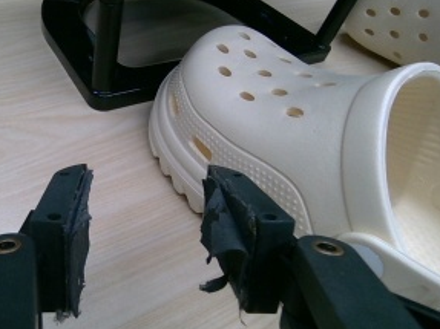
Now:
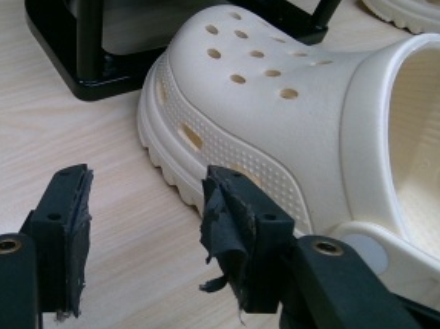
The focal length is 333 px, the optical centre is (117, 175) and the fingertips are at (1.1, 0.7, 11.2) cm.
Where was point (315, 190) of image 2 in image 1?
[317, 202]
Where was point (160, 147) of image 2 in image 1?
[170, 156]
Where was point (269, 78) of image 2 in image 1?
[276, 97]
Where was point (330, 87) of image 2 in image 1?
[333, 108]
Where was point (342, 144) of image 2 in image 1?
[344, 161]
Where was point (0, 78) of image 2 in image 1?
[18, 86]
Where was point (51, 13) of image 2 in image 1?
[65, 24]
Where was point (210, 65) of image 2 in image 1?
[221, 82]
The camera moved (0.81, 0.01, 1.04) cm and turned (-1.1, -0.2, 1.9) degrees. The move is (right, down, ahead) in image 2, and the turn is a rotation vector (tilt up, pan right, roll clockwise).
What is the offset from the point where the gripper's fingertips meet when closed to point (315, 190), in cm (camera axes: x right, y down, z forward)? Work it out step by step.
In image 1: (317, 202)
Lens distortion: small
Without the rotation = (317, 202) rotated by (1.1, 0.2, -1.9) degrees = (319, 189)
Parallax in x = 319 − 315 = 4 px, too small to triangulate
Depth by eye ≈ 13.1 cm
Right of the camera = (x − centre x) × depth ÷ focal length = (315 − 117) × 13.1 ÷ 333 = 7.8 cm
Down from the camera = (y − centre y) × depth ÷ focal length = (190 − 175) × 13.1 ÷ 333 = 0.6 cm
Offset = (right, down, depth) − fingertips = (7.8, 0.6, 13.1) − (1.1, 0.7, 11.2) = (6.7, -0.1, 1.9) cm
Between the fingers? no
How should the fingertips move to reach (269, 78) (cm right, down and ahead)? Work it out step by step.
In image 1: (276, 97)
Lens distortion: small
Without the rotation = (276, 97) rotated by (1.1, 0.2, -1.9) degrees = (275, 85)
Parallax in y = 85 − 78 = 7 px, too small to triangulate
Depth by eye ≈ 15.8 cm
Right of the camera = (x − centre x) × depth ÷ focal length = (269 − 117) × 15.8 ÷ 333 = 7.2 cm
Down from the camera = (y − centre y) × depth ÷ focal length = (78 − 175) × 15.8 ÷ 333 = -4.6 cm
Offset = (right, down, depth) − fingertips = (7.2, -4.6, 15.8) − (1.1, 0.7, 11.2) = (6.1, -5.3, 4.6) cm
Between the fingers? no
